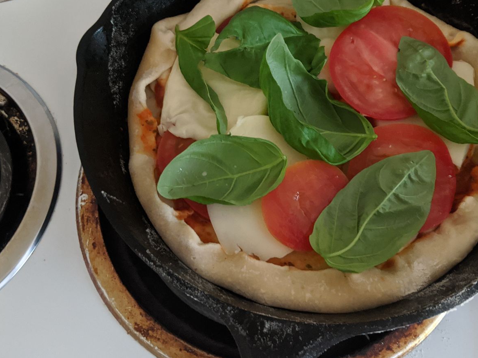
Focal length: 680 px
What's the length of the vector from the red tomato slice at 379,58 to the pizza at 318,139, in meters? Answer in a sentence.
The 3D distance between the red tomato slice at 379,58 and the pizza at 318,139 comes to 0.077 meters.

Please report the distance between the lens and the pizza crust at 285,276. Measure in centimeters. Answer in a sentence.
The estimated depth of the pizza crust at 285,276 from the camera is 38.8 centimeters.

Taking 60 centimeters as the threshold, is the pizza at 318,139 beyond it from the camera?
No.

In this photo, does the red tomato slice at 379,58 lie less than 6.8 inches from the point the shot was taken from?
No.

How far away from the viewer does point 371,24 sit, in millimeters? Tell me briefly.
Point 371,24 is at a depth of 444 millimeters.

